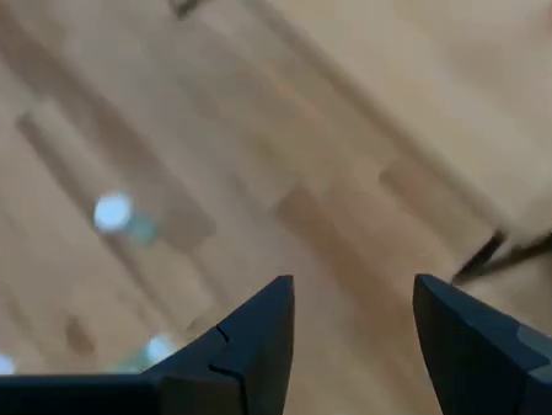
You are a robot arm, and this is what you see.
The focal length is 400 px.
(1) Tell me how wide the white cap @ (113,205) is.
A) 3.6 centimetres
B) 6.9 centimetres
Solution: A
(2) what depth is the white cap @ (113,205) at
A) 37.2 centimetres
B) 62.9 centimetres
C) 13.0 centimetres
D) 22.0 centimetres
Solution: A
